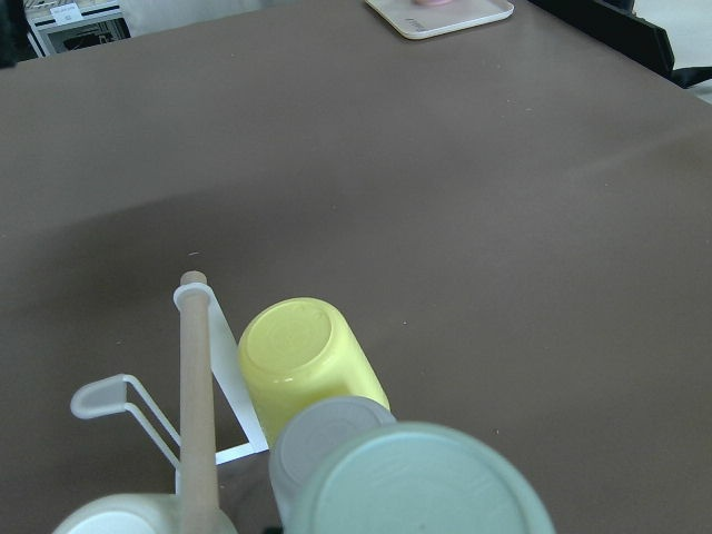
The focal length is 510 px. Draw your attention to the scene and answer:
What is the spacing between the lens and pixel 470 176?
1.986 feet

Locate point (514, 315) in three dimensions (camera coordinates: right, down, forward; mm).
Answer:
(137, 44, 449)

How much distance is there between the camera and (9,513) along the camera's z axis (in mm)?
375

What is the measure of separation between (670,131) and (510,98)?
0.209 metres

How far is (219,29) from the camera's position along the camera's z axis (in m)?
1.108

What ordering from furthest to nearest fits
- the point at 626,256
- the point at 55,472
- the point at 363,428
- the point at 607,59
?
the point at 607,59 > the point at 626,256 > the point at 55,472 > the point at 363,428

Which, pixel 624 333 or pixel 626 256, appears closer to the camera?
pixel 624 333

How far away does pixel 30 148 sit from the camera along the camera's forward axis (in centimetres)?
80.7

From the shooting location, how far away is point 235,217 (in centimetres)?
60.6

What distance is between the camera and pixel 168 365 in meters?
0.457

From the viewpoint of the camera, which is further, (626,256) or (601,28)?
(601,28)

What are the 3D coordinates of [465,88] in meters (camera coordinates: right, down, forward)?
(0.161, -0.264, 0.767)

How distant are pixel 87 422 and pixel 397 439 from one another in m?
0.390

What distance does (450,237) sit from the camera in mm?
532

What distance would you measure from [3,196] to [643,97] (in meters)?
0.881

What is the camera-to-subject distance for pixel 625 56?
779 mm

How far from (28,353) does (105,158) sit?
359mm

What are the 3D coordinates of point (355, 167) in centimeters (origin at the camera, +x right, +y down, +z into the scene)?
(-0.2, -12.4, 65.1)

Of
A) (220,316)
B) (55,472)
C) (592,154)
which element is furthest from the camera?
(592,154)

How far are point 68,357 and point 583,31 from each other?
2.917 feet

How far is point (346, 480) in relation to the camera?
122 mm

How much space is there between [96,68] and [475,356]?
0.992 meters

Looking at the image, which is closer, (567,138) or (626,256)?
(626,256)
